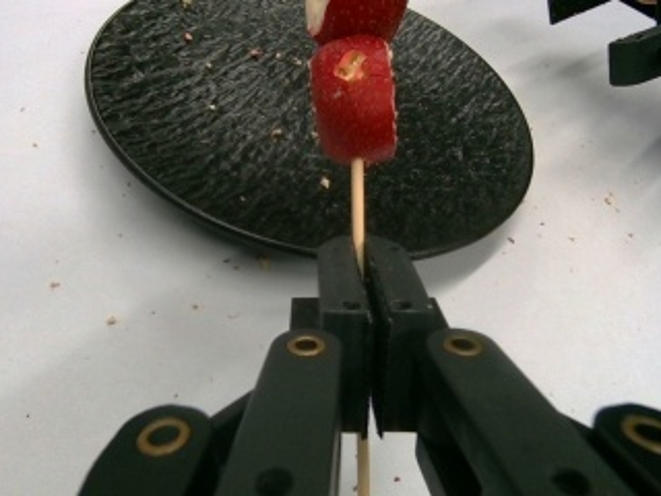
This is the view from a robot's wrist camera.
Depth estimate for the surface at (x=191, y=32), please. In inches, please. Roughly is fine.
About 9 inches from the camera.

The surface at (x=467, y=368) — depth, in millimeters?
The depth is 66 millimeters.

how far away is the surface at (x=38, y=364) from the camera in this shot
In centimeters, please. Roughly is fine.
Approximately 13 centimeters.

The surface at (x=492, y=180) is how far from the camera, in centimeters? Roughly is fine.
20 centimeters.

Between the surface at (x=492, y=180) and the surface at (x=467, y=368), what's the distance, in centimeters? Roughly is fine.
Around 15 centimeters, point to point.

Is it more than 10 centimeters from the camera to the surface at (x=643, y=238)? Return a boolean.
True

